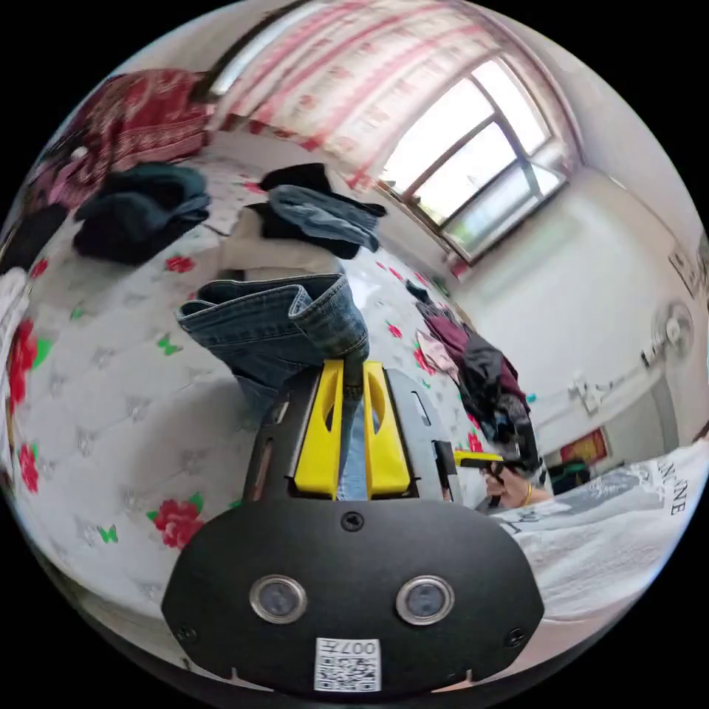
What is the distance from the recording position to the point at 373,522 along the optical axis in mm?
46

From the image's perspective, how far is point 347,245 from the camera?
459 millimetres

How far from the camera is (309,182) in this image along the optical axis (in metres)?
0.357

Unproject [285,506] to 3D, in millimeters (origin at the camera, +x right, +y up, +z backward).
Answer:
(-20, -41, -48)

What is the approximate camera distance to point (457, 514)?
0.151 feet

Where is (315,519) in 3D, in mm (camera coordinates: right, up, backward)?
(-11, -43, -46)

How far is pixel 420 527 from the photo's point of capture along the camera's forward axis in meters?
0.044

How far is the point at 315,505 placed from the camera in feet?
0.163

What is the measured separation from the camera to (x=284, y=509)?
4.7cm

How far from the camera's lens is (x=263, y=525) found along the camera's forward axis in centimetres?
4.3

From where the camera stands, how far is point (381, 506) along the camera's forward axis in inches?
1.96

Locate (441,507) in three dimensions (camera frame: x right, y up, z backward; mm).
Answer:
(24, -43, -48)
